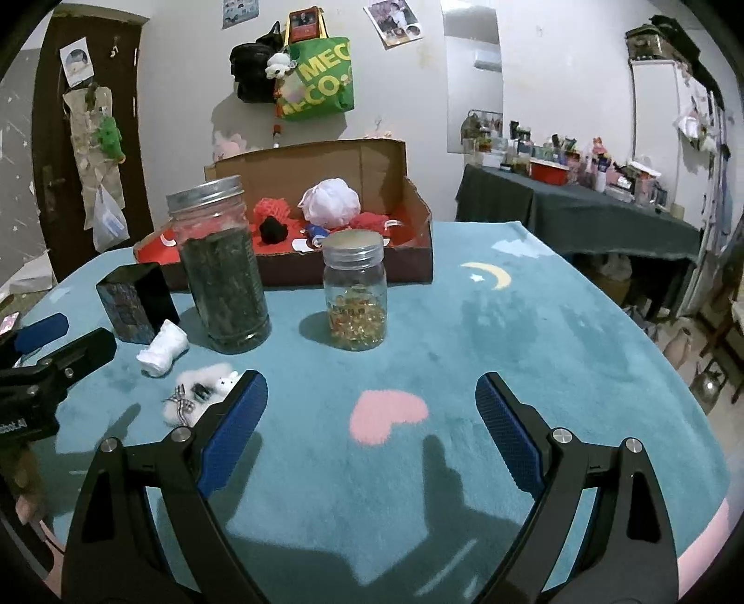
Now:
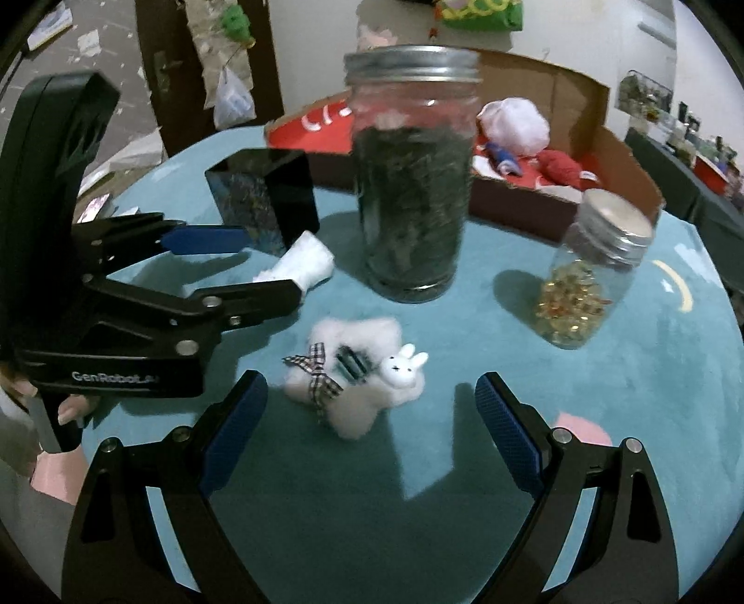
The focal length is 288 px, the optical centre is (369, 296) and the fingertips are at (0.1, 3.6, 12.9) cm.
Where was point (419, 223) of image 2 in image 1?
[221, 293]
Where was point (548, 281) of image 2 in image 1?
[332, 309]
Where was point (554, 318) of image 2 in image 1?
[341, 332]
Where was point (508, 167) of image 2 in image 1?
[320, 240]
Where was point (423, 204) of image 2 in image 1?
[221, 280]
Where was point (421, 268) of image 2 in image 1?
[238, 325]
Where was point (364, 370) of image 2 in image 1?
[208, 393]
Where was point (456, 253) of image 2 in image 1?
[260, 309]
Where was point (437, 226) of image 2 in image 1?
[235, 293]
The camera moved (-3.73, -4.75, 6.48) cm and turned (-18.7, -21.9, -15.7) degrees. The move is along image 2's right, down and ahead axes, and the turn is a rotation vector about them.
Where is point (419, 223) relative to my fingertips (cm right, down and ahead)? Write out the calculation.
Same point in image 1: (221, 293)
Lens distortion: too large to triangulate
Depth ≈ 12.2 cm
Right of the camera = (x − centre x) × depth ÷ focal length = (419 − 369) × 12.2 ÷ 288 = 2.1 cm
Down from the camera = (y − centre y) × depth ÷ focal length = (223 − 296) × 12.2 ÷ 288 = -3.1 cm
Offset = (right, down, depth) − fingertips = (2.1, -3.1, 12.2) − (0.1, 3.6, 12.9) = (2.0, -6.7, -0.7) cm
Between the fingers? no
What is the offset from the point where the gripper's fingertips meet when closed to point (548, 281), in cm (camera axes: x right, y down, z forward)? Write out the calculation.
Same point in image 1: (332, 309)
Lens distortion: too large to triangulate
Depth ≈ 13.4 cm
Right of the camera ≈ 9.7 cm
Down from the camera ≈ -0.8 cm
Offset = (right, down, depth) − fingertips = (9.7, -0.8, 13.4) − (0.1, 3.6, 12.9) = (9.6, -4.4, 0.5) cm
Between the fingers? no
